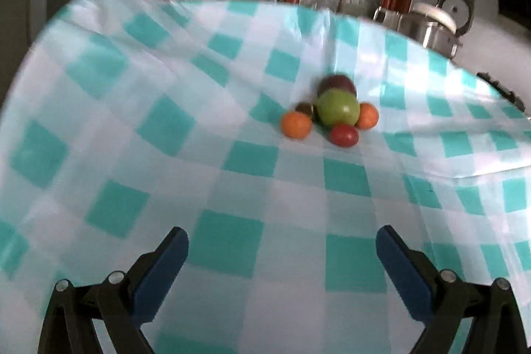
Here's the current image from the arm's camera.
Real-world size check: the orange fruit near (296, 125) or the green apple, which is smaller?
The orange fruit.
In the wrist camera's frame, what's the left/right, up/down and forward/back translation from the green apple near (338, 107) to the orange fruit near (296, 125)?
Left 59 mm, down 29 mm, back 17 mm.
Work out the camera-relative left/right, up/down and forward/back move that takes the red tomato-like fruit near (344, 135) to the spot where the green apple near (338, 107) is.
Left 5 mm, up 40 mm, forward 9 mm.
